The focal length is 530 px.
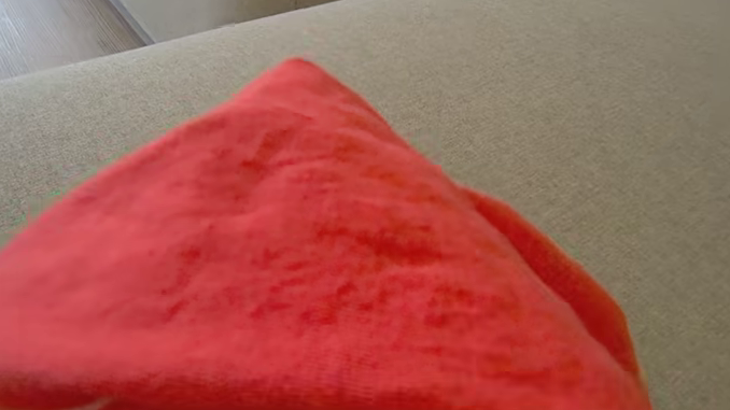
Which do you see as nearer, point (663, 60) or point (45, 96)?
point (45, 96)

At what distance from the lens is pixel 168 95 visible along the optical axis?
284 millimetres

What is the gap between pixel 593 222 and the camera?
0.26m

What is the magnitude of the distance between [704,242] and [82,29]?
97.5 centimetres

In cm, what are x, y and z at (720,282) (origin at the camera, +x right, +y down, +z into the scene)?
(16.6, 3.6, 24.4)

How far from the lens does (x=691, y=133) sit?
0.32 meters

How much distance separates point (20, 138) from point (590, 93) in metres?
0.32

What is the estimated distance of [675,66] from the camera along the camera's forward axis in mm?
372

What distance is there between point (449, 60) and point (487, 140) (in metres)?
0.08

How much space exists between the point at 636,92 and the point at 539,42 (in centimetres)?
7.2

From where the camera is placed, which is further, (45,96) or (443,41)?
(443,41)

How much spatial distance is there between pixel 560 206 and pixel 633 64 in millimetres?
168

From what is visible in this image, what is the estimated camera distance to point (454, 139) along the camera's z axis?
28.5 cm

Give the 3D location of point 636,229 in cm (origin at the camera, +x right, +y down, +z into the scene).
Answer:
(13.4, 1.2, 26.0)

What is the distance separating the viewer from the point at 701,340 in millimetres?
221

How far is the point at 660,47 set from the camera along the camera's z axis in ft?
1.27

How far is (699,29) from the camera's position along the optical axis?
0.41 metres

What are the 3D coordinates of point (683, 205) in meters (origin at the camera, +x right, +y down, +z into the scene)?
(0.167, 0.000, 0.276)

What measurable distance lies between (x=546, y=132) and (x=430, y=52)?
0.299 ft

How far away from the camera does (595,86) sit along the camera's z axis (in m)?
0.34
